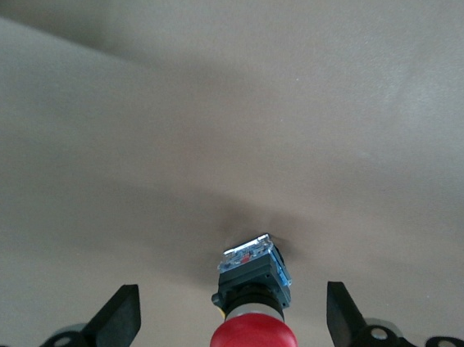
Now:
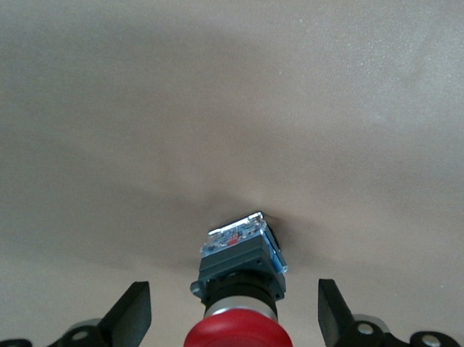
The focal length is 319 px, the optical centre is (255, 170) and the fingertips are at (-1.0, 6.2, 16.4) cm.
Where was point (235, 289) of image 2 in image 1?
[249, 298]
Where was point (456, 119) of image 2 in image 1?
[428, 154]
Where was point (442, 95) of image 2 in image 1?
[415, 134]
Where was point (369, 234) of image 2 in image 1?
[361, 250]
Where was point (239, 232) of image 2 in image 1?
[250, 251]
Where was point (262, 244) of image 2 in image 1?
[270, 261]
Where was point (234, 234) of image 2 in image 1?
[246, 253]
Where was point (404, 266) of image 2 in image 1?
[393, 278]
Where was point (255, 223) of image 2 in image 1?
[263, 244]
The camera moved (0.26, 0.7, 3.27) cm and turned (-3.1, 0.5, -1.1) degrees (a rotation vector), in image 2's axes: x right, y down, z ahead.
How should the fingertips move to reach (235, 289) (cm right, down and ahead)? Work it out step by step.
Same point in image 1: (249, 298)
Lens distortion: small
Corrected for the turn = (249, 298) rotated by (3.1, -0.5, 1.1) degrees = (244, 278)
Shift in y = 278 - 289 = -11 px
Pixels from centre = 278 - 170 = 108 px
Depth = (focal length * move down - pixels from centre * move ahead) / shift = (319 * 0.7 - 108 * 3.27) / (-11) = (223.3 - 353.16) / (-11) = -129.86 / (-11) = 11.8 cm
Right of the camera = (x - centre x) * depth / focal length = (235 - 255) * 11.8 / 319 = -0.7 cm
Down from the camera = (y - centre y) * depth / focal length = (289 - 170) * 11.8 / 319 = 4.4 cm
Offset = (right, down, depth) - fingertips = (-0.7, 4.4, 11.8) - (-1.0, 6.2, 16.4) = (0.3, -1.8, -4.6) cm
Would the fingertips close on that exact spot? no
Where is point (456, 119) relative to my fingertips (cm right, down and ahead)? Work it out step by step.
Same point in image 1: (428, 154)
Lens distortion: small
Corrected for the turn = (428, 154) rotated by (3.1, -0.5, 1.1) degrees = (426, 140)
Shift in x = 426 - 456 = -30 px
Pixels from centre = 426 - 255 = 171 px
Depth = (focal length * move right - pixels from centre * move ahead) / shift = (319 * 0.26 - 171 * 3.27) / (-30) = (82.94 - 559.17) / (-30) = -476.23 / (-30) = 15.9 cm
Right of the camera = (x - centre x) * depth / focal length = (456 - 255) * 15.9 / 319 = 10.0 cm
Down from the camera = (y - centre y) * depth / focal length = (119 - 170) * 15.9 / 319 = -2.5 cm
Offset = (right, down, depth) - fingertips = (10.0, -2.5, 15.9) - (-1.0, 6.2, 16.4) = (11.0, -8.7, -0.5) cm
Would the fingertips close on that exact spot? no
